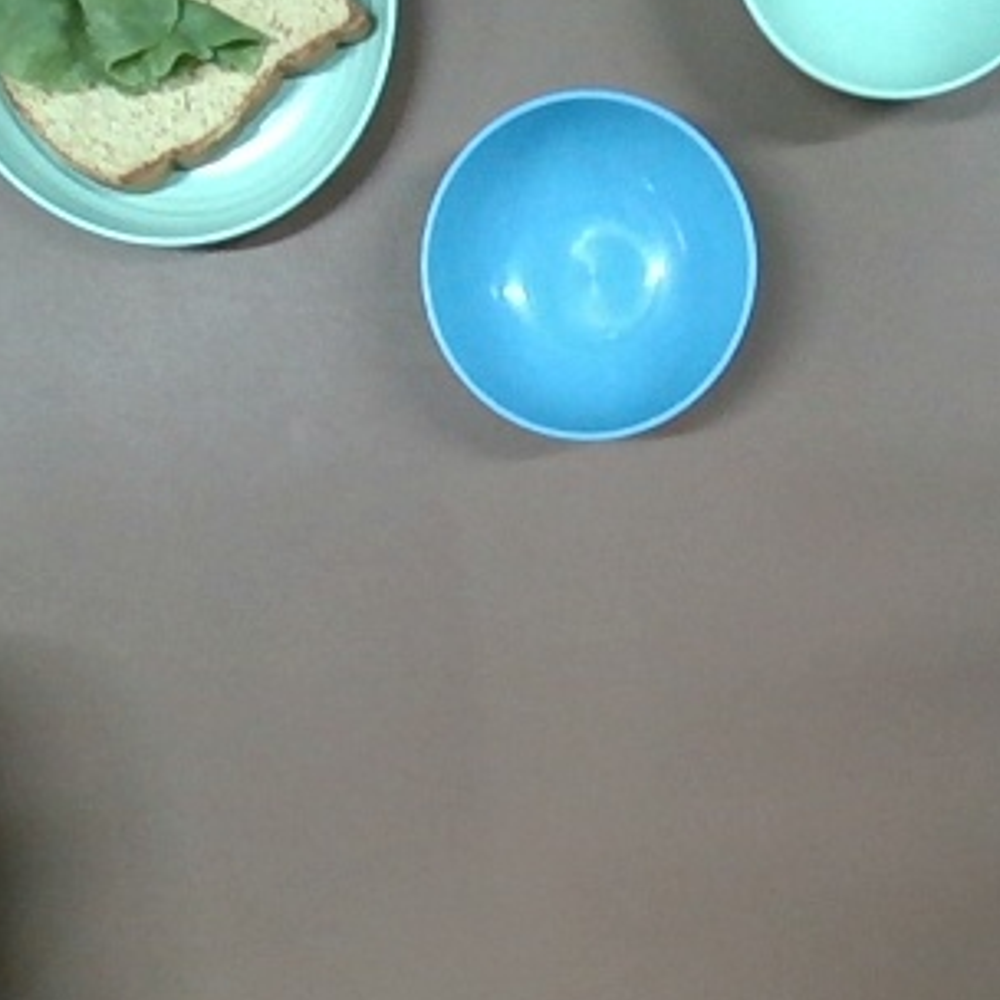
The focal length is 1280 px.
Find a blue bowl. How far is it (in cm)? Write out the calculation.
Pixel: (587, 231)
Opposite edges: (588, 90), (588, 439)
Size in the image = 439 - 90 = 349 px
Real size ≈ 13.6 cm
Distance from the camera = focal length * real size / size in the image = 1280 * 13.6 / 349 = 49.9 cm
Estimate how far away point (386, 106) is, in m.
0.550
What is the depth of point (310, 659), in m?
0.607
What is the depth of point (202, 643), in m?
0.607
